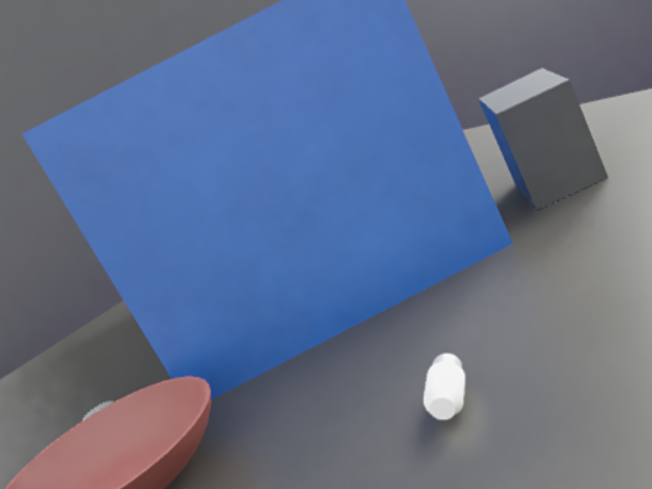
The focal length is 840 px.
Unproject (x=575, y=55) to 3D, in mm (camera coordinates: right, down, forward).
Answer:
(805, -608, 2698)

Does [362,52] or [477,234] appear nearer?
[362,52]

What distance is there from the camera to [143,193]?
562 millimetres

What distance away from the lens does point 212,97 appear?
1.815 ft

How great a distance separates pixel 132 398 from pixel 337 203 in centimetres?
19.6

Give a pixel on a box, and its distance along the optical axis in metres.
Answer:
(543, 137), 0.620 metres

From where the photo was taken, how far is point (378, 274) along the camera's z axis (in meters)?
0.592

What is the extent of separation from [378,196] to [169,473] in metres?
0.232

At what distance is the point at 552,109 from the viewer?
0.614 metres

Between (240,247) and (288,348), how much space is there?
8.2cm

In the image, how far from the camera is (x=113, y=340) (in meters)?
0.891

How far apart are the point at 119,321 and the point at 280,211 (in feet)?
1.471

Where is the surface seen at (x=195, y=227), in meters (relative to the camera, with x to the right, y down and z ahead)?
(-0.088, -0.012, 0.570)

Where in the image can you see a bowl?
(106, 465)

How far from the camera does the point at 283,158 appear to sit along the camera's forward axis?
0.567 m

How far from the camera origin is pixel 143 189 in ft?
1.841

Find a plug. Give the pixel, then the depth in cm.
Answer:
[445, 388], 41.2 cm

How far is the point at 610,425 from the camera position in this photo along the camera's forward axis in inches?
13.79
